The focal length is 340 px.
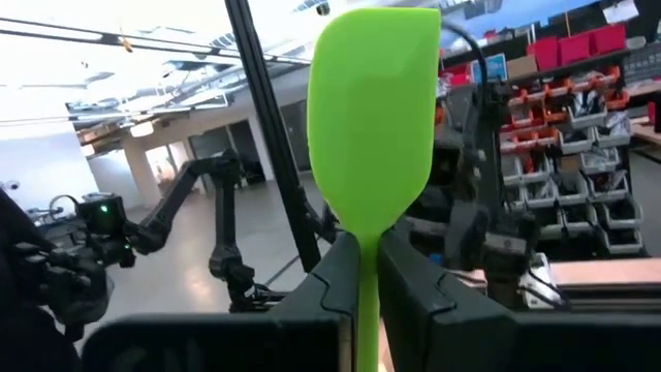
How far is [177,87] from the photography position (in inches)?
189.91

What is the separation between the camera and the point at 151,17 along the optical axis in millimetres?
3799

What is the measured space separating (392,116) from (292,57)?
497.9 cm

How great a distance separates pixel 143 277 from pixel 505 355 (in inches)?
178.82

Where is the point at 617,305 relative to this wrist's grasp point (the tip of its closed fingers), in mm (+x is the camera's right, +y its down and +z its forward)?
(434, 161, 409)

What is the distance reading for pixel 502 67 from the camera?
1.897m

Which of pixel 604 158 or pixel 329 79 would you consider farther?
pixel 604 158

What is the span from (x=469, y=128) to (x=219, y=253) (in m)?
0.620

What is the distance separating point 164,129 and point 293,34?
2.325m

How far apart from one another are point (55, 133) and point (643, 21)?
7.079 meters

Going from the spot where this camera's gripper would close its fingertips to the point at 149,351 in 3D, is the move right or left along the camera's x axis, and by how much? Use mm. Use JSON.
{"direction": "left", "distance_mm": 30}

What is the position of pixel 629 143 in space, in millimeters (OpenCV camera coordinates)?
(1559, -245, 1742)

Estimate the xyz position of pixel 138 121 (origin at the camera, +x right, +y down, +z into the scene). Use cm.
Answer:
(-275.1, -97.5, 475.8)

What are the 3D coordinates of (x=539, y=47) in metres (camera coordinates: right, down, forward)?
(1.130, -0.776, 1.809)

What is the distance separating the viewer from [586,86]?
1778mm

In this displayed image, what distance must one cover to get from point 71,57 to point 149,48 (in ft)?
2.720

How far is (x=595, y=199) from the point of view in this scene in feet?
6.094

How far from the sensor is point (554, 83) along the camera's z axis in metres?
1.840

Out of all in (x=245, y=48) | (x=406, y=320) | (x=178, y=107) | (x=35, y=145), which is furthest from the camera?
(x=178, y=107)

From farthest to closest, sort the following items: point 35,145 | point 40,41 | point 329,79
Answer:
point 35,145
point 40,41
point 329,79

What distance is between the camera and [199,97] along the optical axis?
4.954m

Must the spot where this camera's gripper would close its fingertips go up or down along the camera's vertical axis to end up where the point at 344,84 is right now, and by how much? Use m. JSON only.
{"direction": "up", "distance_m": 0.050}

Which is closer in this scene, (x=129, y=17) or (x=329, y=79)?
(x=329, y=79)

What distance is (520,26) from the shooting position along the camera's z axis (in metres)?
3.979

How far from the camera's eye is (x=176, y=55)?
4405 millimetres

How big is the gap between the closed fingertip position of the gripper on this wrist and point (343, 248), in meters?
0.021
